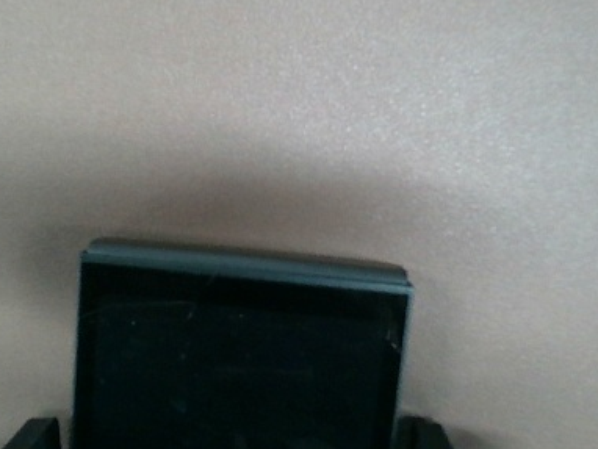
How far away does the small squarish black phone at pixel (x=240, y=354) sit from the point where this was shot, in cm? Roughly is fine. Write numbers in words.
Thirteen centimetres
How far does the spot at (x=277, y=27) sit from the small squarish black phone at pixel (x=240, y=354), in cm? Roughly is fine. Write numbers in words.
Eight centimetres
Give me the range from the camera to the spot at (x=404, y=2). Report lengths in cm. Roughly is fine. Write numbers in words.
Fourteen centimetres
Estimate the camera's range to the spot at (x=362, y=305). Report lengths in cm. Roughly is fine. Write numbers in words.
Thirteen centimetres
